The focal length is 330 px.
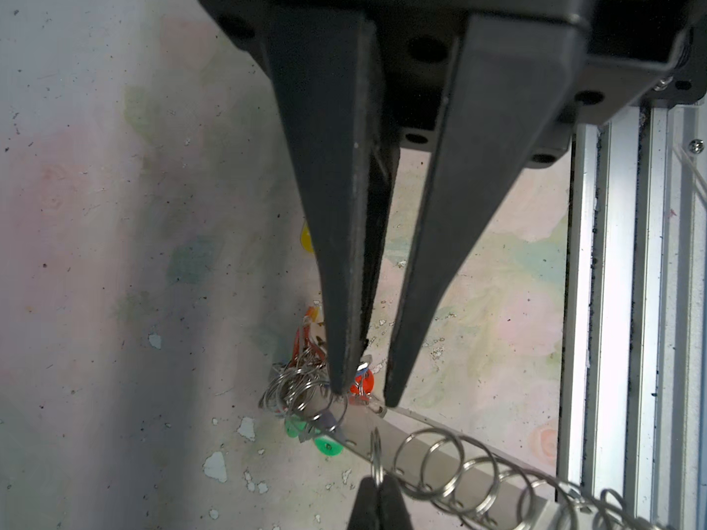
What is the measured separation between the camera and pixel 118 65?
11.68 inches

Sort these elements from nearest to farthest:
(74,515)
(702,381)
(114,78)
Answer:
(702,381), (74,515), (114,78)

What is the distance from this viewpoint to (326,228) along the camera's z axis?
6.7 cm

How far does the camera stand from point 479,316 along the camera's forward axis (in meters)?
0.24

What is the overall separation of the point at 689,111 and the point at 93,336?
47.5 centimetres

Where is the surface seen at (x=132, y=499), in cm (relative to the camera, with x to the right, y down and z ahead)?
(-16.5, 16.4, 24.7)

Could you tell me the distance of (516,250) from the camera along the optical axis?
0.24m

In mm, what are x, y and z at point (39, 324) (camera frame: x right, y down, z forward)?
(-244, 44, 274)

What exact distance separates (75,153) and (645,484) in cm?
49.0

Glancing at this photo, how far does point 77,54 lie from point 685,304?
1.644ft

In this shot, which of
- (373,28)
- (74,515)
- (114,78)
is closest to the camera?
(373,28)

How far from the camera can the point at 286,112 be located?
0.210 feet

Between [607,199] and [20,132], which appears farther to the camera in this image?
[20,132]

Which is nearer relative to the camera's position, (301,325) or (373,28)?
(373,28)

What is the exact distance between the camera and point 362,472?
23.1 cm

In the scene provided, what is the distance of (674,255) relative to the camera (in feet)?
0.74

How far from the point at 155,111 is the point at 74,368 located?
0.648 feet

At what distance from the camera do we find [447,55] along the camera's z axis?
0.07 metres

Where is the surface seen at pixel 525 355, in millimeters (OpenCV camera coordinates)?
(126, 62, 229)

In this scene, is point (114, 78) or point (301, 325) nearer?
point (301, 325)

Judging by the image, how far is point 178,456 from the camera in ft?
0.81

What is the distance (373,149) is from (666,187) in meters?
0.28

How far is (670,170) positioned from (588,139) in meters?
0.06
